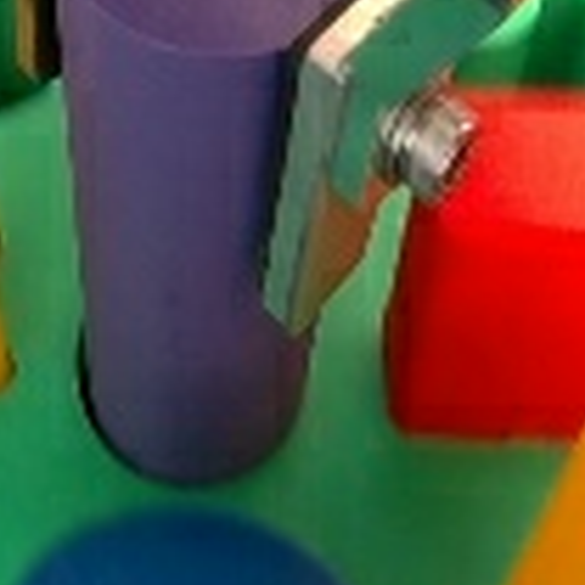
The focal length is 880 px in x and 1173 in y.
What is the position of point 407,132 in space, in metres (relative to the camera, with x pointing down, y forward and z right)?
(-0.015, 0.113, 0.014)

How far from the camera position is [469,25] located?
0.109 meters

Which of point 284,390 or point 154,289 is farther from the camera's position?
point 284,390

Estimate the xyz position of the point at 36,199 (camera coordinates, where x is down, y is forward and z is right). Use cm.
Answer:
(-1.8, 21.9, -6.5)

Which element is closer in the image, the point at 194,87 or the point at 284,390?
the point at 194,87

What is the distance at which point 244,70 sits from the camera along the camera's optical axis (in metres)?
0.116

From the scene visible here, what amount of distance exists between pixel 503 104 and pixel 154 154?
0.238ft

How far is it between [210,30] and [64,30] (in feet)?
0.087

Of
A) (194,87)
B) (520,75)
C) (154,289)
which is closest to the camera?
(194,87)

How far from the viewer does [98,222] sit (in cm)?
14.6

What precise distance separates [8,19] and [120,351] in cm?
14.1

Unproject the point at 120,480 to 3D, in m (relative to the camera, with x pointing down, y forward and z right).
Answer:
(0.030, 0.184, -0.037)

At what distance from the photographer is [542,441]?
19.7 cm

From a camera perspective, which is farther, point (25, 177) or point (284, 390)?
point (25, 177)

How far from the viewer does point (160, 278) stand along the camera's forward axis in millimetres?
145

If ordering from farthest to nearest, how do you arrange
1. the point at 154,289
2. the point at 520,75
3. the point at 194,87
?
the point at 520,75 → the point at 154,289 → the point at 194,87

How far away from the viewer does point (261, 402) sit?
174 millimetres

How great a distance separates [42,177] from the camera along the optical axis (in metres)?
0.222

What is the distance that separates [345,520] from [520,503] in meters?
0.035

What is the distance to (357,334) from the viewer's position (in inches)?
8.15

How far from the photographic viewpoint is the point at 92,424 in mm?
193
